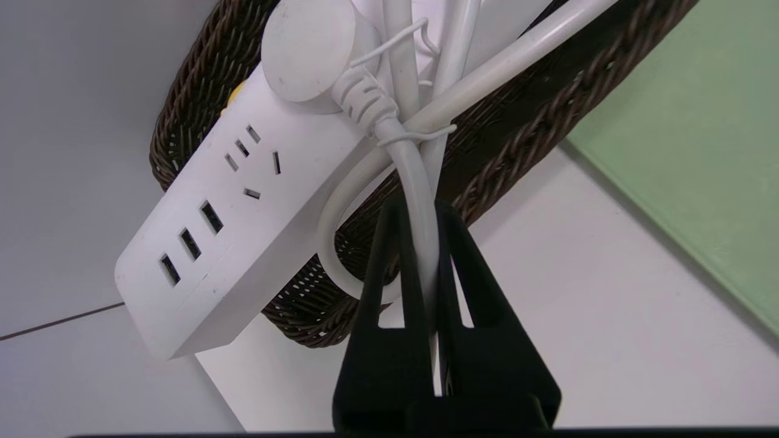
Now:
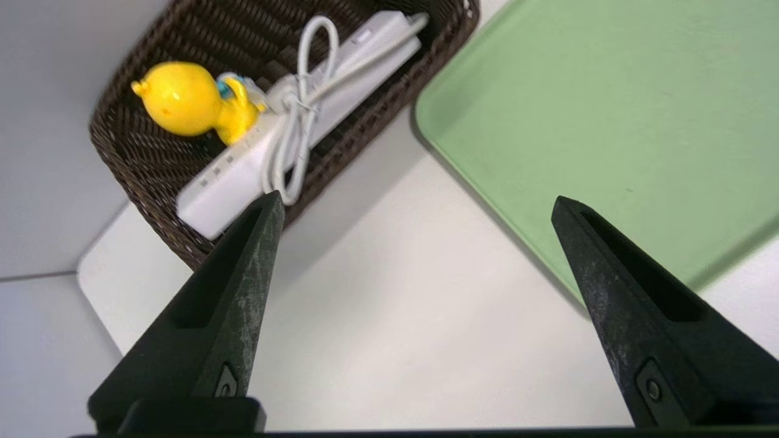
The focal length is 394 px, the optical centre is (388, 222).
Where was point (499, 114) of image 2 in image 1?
[691, 101]
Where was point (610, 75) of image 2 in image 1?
out of view
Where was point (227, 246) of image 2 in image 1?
on the gripper
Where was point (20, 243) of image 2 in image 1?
[101, 277]
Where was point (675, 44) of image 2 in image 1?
out of view
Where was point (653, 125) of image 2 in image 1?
out of view
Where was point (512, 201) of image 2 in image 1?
[711, 229]
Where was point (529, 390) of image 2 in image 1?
out of view
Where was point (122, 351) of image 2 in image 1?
[212, 380]
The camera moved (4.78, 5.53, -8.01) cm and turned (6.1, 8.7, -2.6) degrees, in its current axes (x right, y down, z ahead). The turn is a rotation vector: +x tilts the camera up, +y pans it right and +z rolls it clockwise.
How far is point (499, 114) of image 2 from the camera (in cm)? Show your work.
Same point in image 1: (691, 101)
Lens distortion: small
With the camera's turn undone = (691, 101) rotated by (-6.1, -8.7, 2.6) degrees = (603, 166)
Disparity in x = 603 - 499 = 104 px
Pixels from centre = 603 - 388 = 215 px
Depth = (focal length * move right - pixels from centre * move ahead) / disparity = (394 * 4.78 - 215 * (-8.01)) / 104 = (1883.32 - (-1722.15)) / 104 = 3605.47 / 104 = 34.7 cm
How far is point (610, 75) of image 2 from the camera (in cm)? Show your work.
Same point in image 1: out of view, so can't triangulate
Depth: about 31.4 cm
